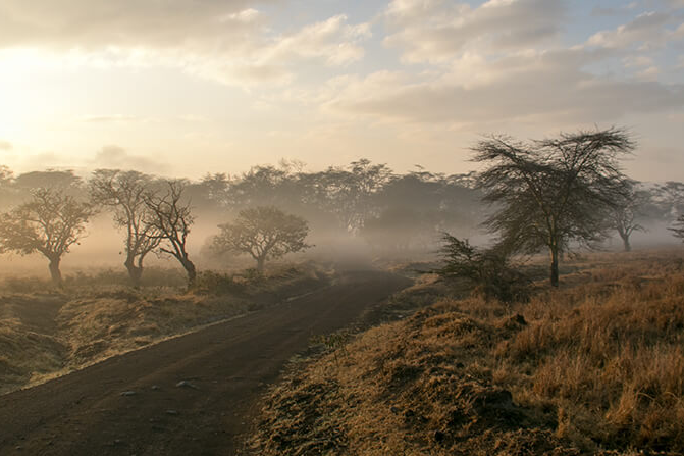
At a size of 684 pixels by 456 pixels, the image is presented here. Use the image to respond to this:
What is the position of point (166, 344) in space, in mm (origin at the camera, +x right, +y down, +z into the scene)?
(-5196, 3420, 15671)

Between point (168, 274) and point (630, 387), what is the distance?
35889 millimetres

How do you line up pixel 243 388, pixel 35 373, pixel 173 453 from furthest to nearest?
pixel 35 373 > pixel 243 388 > pixel 173 453

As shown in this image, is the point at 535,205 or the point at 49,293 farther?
the point at 49,293

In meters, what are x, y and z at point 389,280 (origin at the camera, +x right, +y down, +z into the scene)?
(3.59, 3.84, 39.08)

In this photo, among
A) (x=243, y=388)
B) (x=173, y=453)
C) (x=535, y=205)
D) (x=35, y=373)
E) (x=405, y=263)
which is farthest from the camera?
(x=405, y=263)

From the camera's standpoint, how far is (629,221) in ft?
215

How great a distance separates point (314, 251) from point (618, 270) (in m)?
51.9

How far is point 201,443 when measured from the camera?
321 inches

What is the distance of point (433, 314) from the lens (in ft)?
53.2

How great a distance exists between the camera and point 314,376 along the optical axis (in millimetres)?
11121

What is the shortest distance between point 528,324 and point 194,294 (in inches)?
693

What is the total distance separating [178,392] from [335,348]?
169 inches

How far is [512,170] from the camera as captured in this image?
22668 millimetres

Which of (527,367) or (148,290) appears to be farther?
(148,290)

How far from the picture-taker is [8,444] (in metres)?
7.92

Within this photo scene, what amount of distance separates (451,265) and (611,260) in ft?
95.4

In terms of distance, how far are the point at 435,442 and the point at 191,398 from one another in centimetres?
579

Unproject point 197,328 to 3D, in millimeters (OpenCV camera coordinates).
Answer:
(-5141, 3557, 18735)

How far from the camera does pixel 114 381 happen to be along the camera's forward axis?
11.5m

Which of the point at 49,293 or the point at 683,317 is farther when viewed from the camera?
the point at 49,293

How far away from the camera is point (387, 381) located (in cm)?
876

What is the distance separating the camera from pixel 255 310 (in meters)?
23.8
